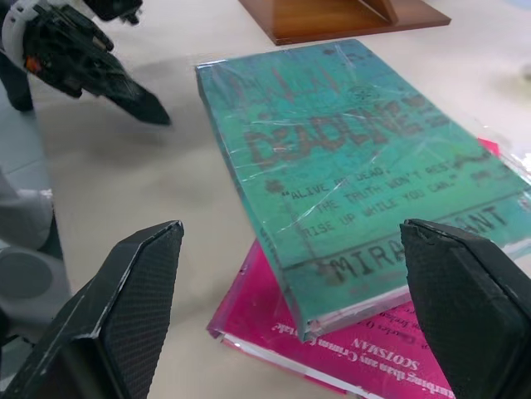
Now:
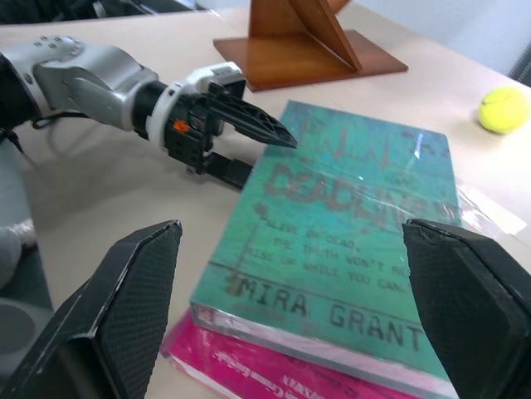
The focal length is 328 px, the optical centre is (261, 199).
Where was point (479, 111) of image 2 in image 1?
out of view
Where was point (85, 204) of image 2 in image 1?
[99, 152]
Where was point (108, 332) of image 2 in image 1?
on the gripper
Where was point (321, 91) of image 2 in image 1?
hidden
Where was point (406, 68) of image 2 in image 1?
[448, 20]
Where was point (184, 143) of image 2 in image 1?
moved
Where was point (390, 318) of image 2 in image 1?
hidden
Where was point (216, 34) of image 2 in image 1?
out of view
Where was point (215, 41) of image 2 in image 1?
out of view
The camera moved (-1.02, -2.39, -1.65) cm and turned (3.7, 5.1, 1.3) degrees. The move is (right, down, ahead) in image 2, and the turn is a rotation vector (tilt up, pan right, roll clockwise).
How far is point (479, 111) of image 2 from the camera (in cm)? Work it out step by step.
In image 1: out of view, so can't triangulate
Estimated depth ≈ 44.6 cm
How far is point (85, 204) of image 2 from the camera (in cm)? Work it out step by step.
In image 1: (99, 152)
Lens distortion: small
Without the rotation = (99, 152) rotated by (-3.7, -5.1, -1.3) degrees = (61, 176)
Shift in y = 176 - 204 = -28 px
Pixels from centre = 176 - 199 = -23 px
Depth = (focal length * move down - pixels from centre * move ahead) / shift = (328 * (-2.39) - (-23) * (-1.65)) / (-28) = (-783.92 - 37.95) / (-28) = -821.87 / (-28) = 29.4 cm
